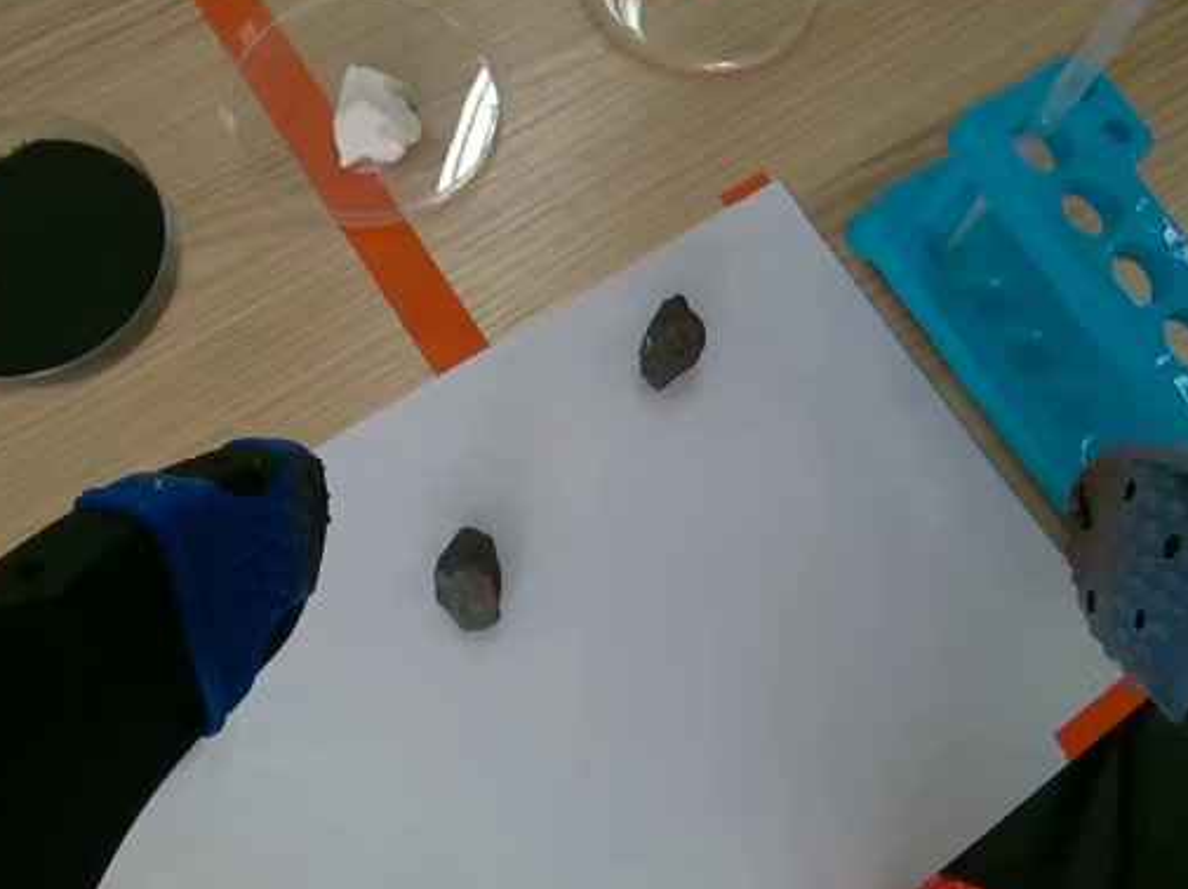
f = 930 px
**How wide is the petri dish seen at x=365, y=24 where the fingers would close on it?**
0.090m

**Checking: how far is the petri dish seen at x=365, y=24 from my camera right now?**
0.320m

